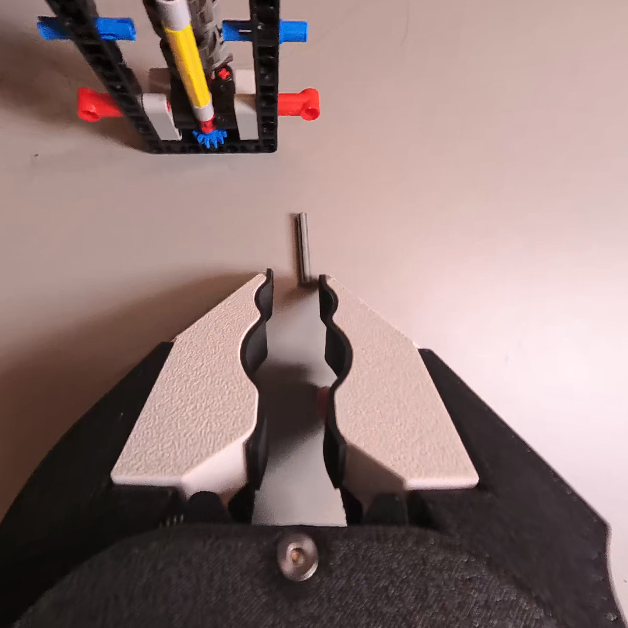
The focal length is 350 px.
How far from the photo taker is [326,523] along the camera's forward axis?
0.152m

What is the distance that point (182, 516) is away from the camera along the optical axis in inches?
2.47

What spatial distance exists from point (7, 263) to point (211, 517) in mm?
152

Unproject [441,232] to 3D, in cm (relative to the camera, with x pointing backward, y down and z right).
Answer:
(-16.5, -3.8, 5.8)

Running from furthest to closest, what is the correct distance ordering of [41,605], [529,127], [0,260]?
1. [529,127]
2. [0,260]
3. [41,605]

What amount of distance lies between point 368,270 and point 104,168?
0.125 metres

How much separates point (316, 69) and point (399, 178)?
6.4cm

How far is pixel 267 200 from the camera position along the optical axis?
157 millimetres

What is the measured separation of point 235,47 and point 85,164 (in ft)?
0.282

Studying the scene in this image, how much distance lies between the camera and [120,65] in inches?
4.08

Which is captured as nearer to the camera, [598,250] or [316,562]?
[316,562]

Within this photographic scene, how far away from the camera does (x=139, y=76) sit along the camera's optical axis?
15.3 centimetres

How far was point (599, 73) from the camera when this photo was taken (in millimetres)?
179

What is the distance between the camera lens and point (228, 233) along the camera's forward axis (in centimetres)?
15.4

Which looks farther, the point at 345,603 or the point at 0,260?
the point at 0,260

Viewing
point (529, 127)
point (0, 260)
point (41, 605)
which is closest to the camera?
point (41, 605)

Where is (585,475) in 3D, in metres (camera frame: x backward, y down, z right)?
(-0.166, 0.073, 0.122)

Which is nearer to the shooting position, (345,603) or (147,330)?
(345,603)

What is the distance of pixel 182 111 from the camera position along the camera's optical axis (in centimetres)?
13.1

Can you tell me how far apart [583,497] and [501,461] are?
139 mm

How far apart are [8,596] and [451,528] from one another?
0.213 ft

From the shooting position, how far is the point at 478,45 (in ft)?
0.566

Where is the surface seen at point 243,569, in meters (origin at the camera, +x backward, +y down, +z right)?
(-0.048, 0.035, -0.010)
